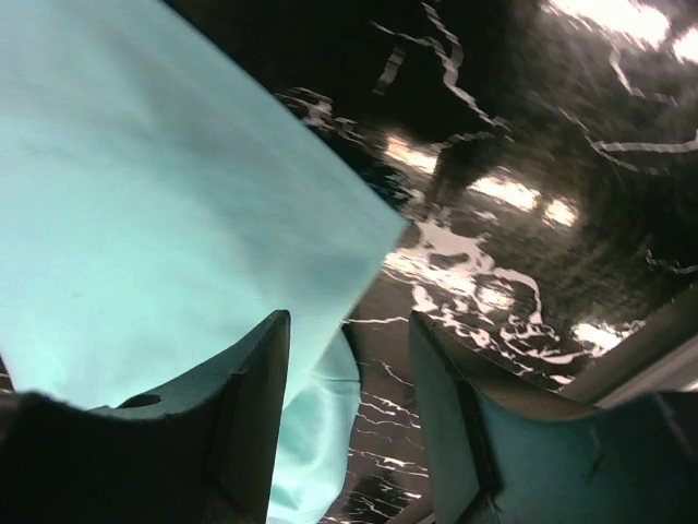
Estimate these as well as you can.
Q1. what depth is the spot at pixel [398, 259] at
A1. Roughly 18.5 cm.

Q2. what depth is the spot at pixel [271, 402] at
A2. Roughly 12.0 cm.

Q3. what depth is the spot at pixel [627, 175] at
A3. Roughly 14.1 cm.

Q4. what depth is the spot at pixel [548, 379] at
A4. Roughly 21.6 cm.

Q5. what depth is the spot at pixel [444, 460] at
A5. Roughly 10.1 cm.

